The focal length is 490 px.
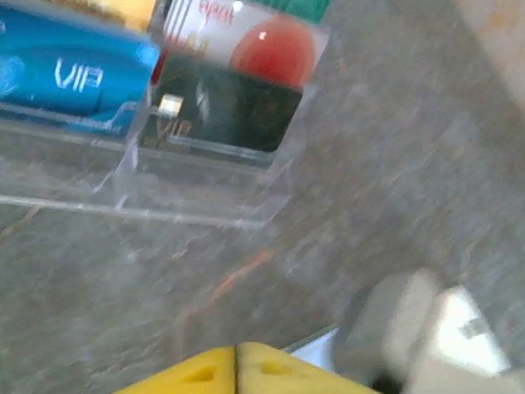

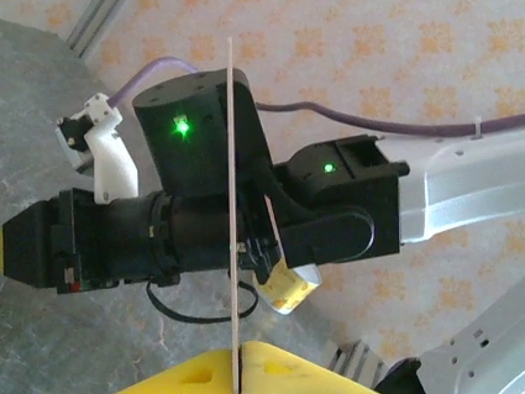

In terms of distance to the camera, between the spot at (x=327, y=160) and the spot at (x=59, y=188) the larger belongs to the spot at (x=59, y=188).
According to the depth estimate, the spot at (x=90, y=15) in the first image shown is 214 millimetres from the camera.
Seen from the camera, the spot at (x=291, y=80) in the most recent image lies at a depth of 784 millimetres.
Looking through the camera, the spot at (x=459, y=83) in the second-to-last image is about 607 millimetres away.
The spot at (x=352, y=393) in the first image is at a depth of 72 millimetres.
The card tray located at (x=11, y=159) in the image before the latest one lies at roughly 235 millimetres from the camera.
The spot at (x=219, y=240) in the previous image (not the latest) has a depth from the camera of 286 millimetres.
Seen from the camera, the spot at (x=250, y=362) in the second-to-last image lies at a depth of 82 millimetres.
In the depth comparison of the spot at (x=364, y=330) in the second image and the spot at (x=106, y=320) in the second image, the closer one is the spot at (x=106, y=320) in the second image.
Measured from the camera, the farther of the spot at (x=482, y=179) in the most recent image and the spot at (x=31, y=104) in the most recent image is the spot at (x=31, y=104) in the most recent image.
